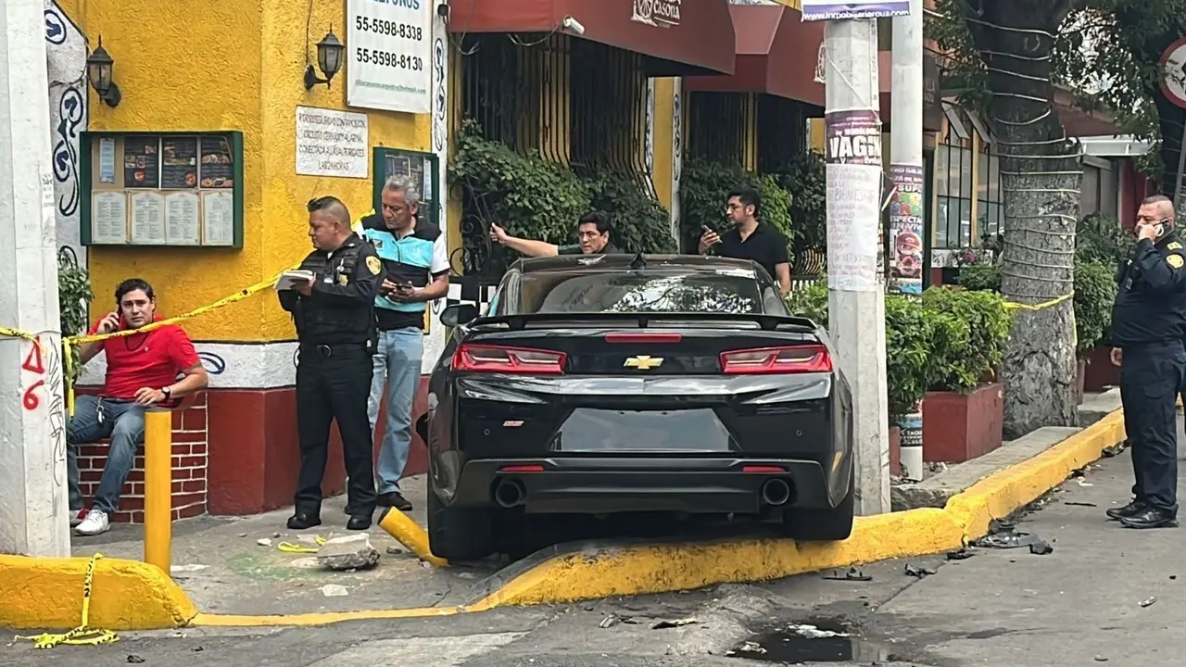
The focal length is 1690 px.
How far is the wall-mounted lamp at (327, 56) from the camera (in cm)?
953.1
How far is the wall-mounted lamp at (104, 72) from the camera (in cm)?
935.2
